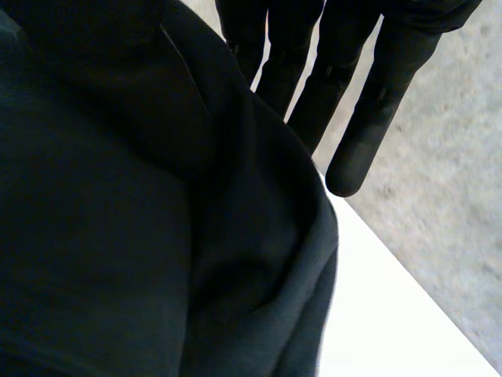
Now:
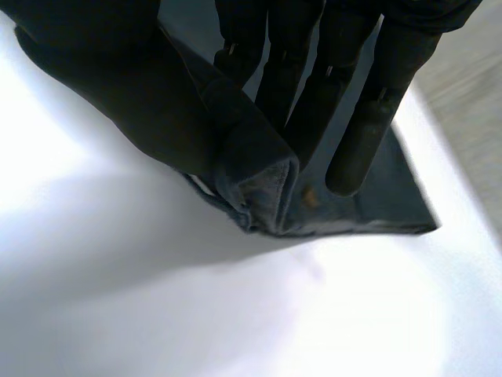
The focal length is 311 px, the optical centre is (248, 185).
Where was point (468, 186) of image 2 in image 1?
[358, 207]
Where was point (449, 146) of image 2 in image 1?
hidden
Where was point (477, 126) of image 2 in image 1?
hidden
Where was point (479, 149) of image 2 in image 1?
hidden
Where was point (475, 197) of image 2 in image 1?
[367, 215]
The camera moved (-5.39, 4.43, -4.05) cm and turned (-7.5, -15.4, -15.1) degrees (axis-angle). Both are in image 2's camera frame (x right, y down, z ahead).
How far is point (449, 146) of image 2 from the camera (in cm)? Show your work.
In image 1: hidden, so can't triangulate
Estimated depth ≈ 62.1 cm
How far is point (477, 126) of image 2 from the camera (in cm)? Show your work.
In image 1: hidden, so can't triangulate
Estimated depth ≈ 58.1 cm
